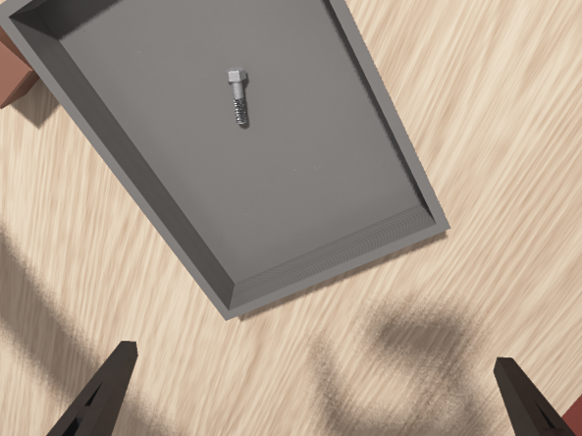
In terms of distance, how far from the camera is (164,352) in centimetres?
50.4

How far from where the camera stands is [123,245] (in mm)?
445

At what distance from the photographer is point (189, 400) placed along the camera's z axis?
534mm

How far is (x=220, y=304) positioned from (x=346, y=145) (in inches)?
6.28

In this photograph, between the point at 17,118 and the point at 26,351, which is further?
the point at 26,351

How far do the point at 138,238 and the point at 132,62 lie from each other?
5.78 inches

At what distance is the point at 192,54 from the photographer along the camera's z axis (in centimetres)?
36.2

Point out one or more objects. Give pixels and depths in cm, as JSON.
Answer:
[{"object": "tray", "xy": [187, 144], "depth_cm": 39.5}, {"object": "bolt", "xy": [238, 91], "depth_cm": 36.4}]

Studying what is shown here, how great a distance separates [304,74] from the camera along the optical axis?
366 mm

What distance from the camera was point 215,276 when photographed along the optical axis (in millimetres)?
429

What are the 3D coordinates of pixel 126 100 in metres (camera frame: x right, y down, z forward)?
(-0.119, -0.085, 0.380)

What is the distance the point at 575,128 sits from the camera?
0.381 metres

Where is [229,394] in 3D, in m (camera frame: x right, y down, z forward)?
(-0.062, 0.176, 0.528)

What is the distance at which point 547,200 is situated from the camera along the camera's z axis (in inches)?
16.15

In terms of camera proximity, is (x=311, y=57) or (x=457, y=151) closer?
(x=311, y=57)

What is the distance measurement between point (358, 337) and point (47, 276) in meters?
0.283

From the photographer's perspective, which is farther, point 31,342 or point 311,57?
point 31,342

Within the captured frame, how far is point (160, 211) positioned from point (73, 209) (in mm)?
90
